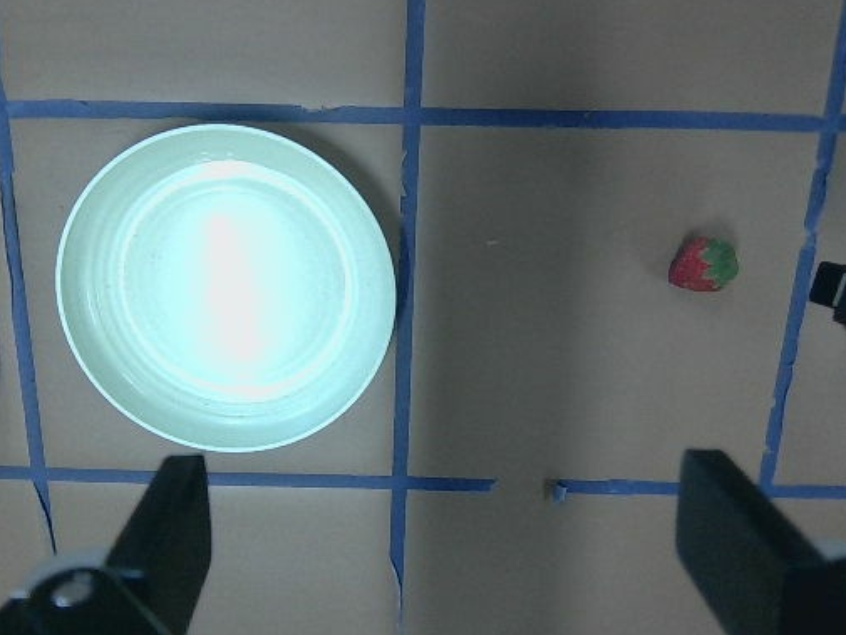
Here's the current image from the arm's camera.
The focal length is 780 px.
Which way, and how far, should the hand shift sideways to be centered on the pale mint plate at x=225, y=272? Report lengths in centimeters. It comes to 11.4 centimeters to the left.
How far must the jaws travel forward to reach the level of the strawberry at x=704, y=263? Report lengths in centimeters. Approx. 28.9 centimeters.
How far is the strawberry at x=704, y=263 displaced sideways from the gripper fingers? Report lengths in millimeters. Roughly 161 millimeters to the right for the strawberry at x=704, y=263.
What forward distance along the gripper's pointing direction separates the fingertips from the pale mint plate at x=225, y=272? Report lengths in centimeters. Approximately 30.9 centimeters.
